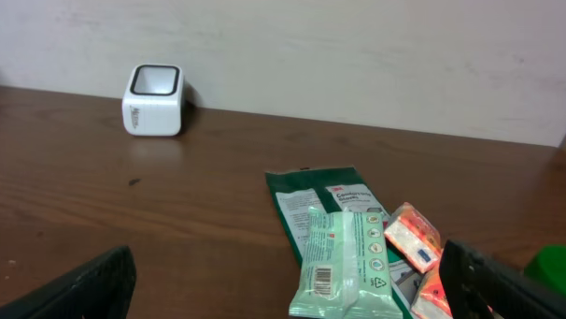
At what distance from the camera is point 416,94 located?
0.58m

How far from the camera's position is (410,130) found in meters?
0.62

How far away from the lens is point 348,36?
0.54 metres

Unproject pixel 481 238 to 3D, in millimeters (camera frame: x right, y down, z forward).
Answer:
(238, 94, 362)

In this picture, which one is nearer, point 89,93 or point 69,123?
point 69,123

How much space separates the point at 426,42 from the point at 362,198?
1.094 ft

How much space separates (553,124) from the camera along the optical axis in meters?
0.60

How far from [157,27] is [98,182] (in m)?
0.32

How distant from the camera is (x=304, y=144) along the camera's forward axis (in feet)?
1.72

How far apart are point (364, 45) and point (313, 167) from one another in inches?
10.00

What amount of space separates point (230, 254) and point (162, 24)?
0.45 m

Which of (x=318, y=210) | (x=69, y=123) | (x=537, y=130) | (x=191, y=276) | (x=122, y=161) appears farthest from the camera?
(x=537, y=130)

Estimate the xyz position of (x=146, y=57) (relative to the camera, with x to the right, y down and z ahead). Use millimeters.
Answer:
(-262, -195, 576)

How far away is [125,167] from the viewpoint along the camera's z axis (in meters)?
0.41

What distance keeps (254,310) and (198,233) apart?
0.353ft

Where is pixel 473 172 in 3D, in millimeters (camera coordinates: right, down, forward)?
(312, 22, 496)

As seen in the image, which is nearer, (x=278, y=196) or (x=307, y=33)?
(x=278, y=196)

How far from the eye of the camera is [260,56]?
563mm

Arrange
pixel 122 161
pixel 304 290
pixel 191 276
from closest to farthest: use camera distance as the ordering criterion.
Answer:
pixel 304 290
pixel 191 276
pixel 122 161

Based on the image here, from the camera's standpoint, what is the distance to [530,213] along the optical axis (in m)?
0.41

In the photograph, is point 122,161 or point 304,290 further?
point 122,161

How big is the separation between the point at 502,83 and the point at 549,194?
220 mm

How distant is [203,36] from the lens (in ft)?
1.81
